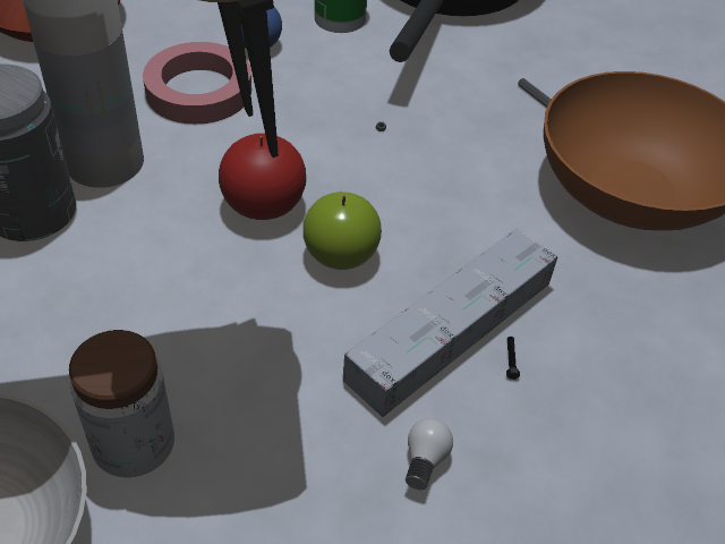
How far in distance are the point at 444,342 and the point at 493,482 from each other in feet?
0.364

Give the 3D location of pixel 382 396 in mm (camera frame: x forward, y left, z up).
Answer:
(662, -15, -94)

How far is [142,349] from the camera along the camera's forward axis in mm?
580

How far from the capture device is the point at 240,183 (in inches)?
30.15

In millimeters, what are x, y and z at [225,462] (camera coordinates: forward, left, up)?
(646, 101, -142)

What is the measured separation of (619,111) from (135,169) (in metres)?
0.491

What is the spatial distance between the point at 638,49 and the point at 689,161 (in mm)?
216

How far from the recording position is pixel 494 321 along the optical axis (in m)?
0.735

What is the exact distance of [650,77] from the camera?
0.888 m

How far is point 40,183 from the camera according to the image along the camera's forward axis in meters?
0.736

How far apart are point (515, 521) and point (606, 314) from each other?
220 millimetres

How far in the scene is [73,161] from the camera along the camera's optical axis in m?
0.815

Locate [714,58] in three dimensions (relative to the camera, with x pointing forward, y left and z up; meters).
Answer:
(1.034, -0.408, 0.248)

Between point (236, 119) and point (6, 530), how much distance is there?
478 mm

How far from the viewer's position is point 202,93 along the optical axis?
940 mm

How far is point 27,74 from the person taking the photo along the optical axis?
71.5 cm

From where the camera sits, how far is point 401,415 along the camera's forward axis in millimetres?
683
